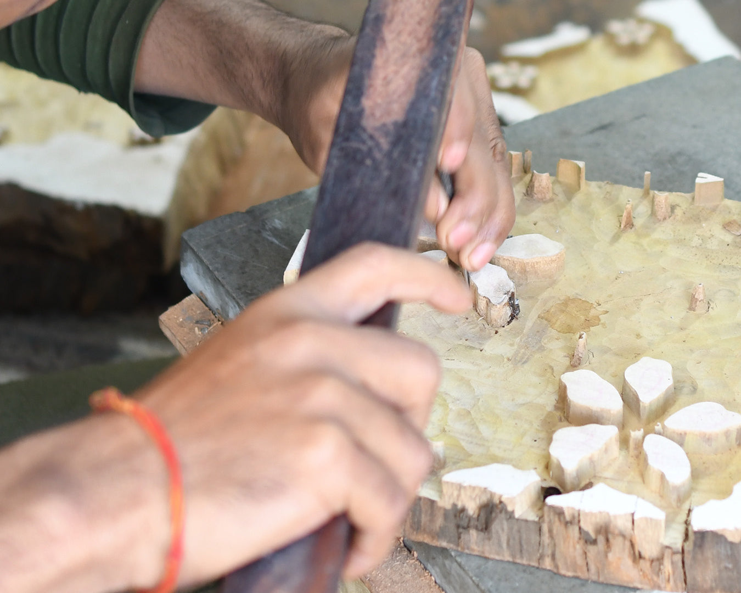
Question: Need to know the nearer one: the surface at (234, 263) or the raised wooden peg at (666, 468).
Answer: The raised wooden peg at (666, 468)

Question: Depth estimate for the surface at (465, 460), please.
Answer: ~506 millimetres

Question: what is distance of the surface at (444, 224) to the camera
Answer: ~565 millimetres

